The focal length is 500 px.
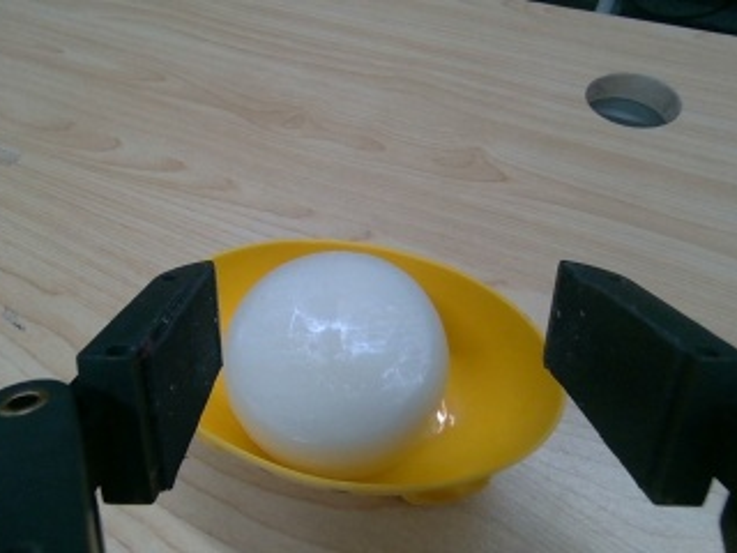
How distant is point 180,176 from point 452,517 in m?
0.214

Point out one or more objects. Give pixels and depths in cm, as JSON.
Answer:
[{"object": "shallow yellow dish", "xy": [498, 390], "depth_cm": 15.5}, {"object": "glossy white ball", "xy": [337, 358], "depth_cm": 13.4}]

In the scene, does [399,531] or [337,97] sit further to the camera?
[337,97]

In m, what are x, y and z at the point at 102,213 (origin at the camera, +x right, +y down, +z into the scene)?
(-0.141, -0.034, 0.257)

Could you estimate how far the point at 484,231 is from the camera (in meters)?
0.240

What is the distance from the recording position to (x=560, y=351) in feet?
0.319

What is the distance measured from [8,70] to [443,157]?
1.027ft

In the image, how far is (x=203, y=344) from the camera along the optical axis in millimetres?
88

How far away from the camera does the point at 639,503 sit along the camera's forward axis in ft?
0.564

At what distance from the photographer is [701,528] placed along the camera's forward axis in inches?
6.58

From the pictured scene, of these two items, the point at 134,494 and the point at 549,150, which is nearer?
the point at 134,494

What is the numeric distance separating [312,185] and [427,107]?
88 millimetres

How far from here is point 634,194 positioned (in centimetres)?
25.0

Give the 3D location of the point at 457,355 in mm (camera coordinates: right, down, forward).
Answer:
(29, 26, 166)

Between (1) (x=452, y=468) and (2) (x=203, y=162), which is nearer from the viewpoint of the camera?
(1) (x=452, y=468)

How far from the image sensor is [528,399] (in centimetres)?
14.6

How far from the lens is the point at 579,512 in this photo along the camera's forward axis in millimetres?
170

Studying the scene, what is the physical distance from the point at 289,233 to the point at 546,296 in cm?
12.2
